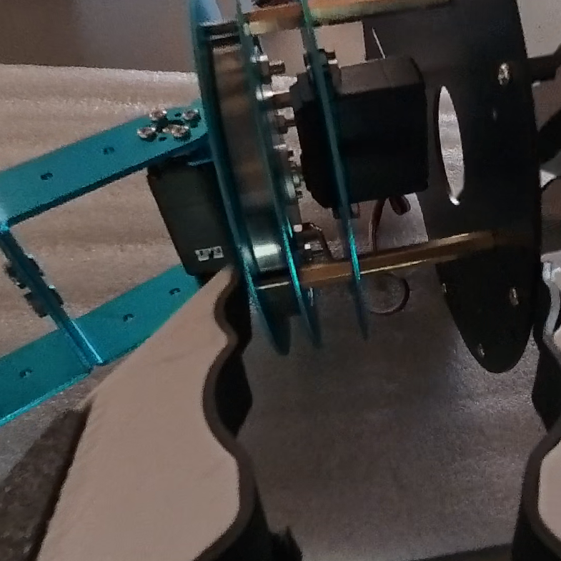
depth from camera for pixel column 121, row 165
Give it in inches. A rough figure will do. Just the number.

7

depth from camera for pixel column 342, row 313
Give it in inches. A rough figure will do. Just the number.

10

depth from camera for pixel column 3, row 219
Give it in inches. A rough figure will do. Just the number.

6

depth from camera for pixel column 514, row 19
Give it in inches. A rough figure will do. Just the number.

5

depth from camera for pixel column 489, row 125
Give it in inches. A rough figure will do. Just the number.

6

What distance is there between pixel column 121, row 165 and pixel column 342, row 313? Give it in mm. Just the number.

113

